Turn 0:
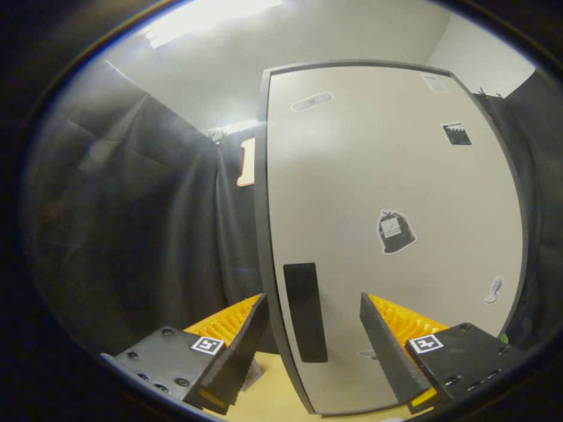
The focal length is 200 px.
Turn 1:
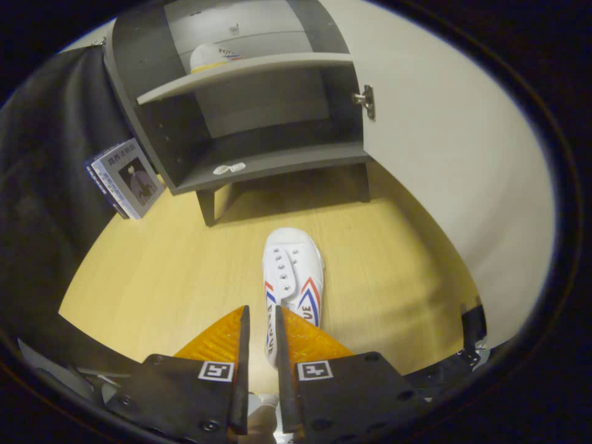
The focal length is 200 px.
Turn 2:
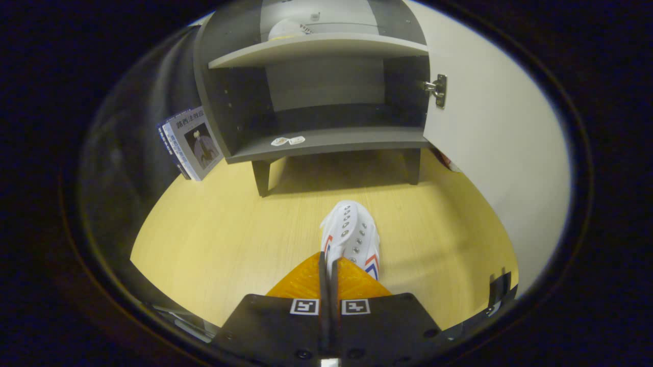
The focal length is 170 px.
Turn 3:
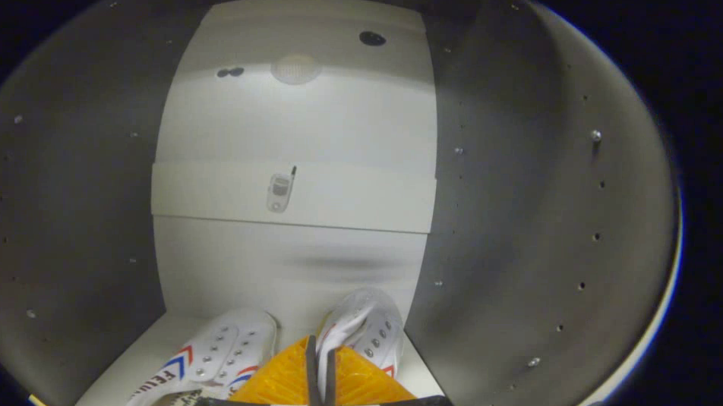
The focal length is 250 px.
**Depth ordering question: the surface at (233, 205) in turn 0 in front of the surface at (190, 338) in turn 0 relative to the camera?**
no

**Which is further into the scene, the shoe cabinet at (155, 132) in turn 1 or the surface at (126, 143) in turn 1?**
the surface at (126, 143) in turn 1

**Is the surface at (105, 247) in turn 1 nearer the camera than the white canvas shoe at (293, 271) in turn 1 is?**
no

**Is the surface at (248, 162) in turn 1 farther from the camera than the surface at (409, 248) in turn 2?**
yes

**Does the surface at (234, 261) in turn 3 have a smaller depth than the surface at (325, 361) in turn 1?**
no

